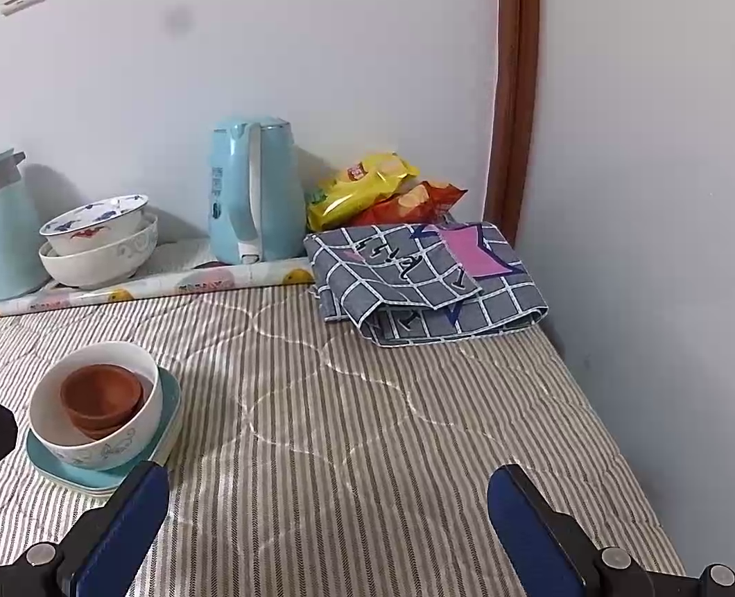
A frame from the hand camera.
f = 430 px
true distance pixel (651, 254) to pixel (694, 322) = 10.1cm
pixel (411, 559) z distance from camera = 26.2cm
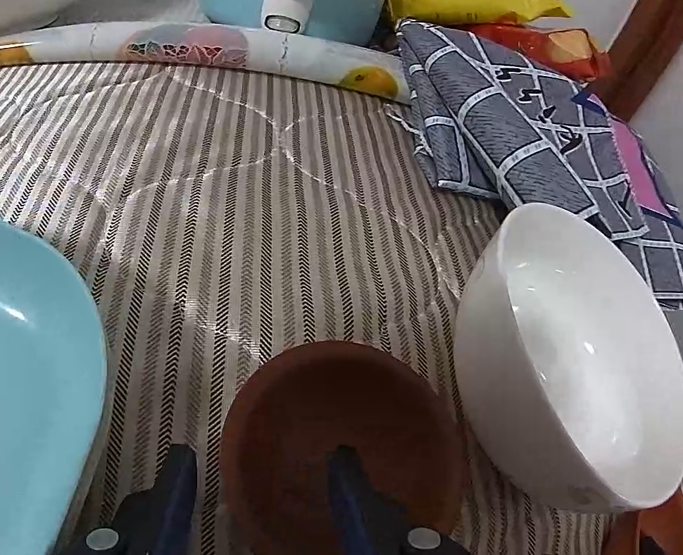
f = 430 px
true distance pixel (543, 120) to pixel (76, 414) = 31.1cm
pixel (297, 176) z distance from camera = 21.2cm
